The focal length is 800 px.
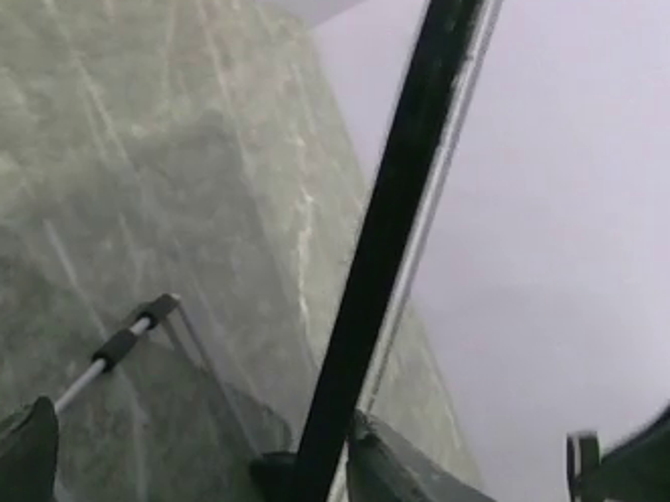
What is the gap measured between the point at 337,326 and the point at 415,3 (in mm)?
921

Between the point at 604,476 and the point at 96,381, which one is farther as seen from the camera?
the point at 604,476

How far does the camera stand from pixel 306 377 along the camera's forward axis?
560 mm

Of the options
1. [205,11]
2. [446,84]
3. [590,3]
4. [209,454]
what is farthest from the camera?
[590,3]

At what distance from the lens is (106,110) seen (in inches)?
16.75

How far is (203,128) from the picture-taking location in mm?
544

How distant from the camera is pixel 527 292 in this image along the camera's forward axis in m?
0.987

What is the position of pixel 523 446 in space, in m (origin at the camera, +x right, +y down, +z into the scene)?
(0.236, 0.249, 1.020)

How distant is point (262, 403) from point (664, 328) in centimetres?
63.9

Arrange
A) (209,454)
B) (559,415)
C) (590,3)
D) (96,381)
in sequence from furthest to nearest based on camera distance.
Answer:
(559,415), (590,3), (209,454), (96,381)

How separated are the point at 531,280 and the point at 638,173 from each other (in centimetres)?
16.4

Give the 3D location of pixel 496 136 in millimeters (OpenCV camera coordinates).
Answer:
(184, -129, 966)

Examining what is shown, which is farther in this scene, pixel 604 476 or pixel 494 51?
pixel 494 51

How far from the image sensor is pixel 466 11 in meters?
0.089

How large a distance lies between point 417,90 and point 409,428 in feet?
2.295

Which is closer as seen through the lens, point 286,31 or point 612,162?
point 286,31

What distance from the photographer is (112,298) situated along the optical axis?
0.365m

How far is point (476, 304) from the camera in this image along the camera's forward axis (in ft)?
3.288

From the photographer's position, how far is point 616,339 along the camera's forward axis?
3.190 ft

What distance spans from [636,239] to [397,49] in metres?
0.350

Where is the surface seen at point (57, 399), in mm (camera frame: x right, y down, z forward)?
(-110, 59, 301)

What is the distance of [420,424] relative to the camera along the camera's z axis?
79.8cm

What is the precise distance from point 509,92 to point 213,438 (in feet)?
2.184
